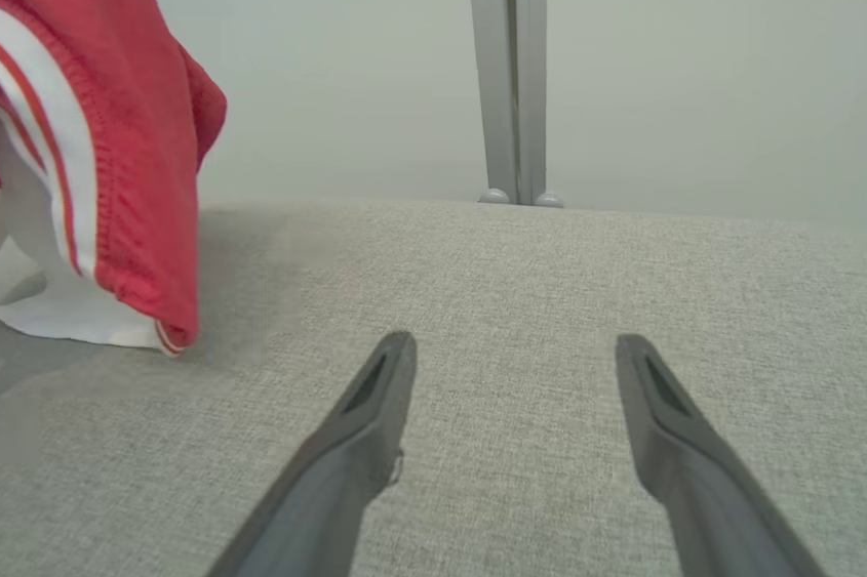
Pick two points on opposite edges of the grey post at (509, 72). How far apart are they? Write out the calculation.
Actual span ~ 7.8 cm
Edge pixels: (477, 74), (546, 70)
Span in the image = sqrt((546 - 477)**2 + (74 - 70)**2) = 69 px
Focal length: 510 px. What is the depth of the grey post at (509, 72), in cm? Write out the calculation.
Depth = focal length * actual span / span in the image = 510 * 7.8 / 69 = 57.7 cm
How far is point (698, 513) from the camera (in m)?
0.070
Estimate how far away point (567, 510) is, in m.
0.155
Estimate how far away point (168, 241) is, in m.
0.193
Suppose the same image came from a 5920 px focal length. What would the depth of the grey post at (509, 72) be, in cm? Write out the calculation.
Depth = focal length * actual span / span in the image = 5920 * 7.8 / 69 = 669.2 cm
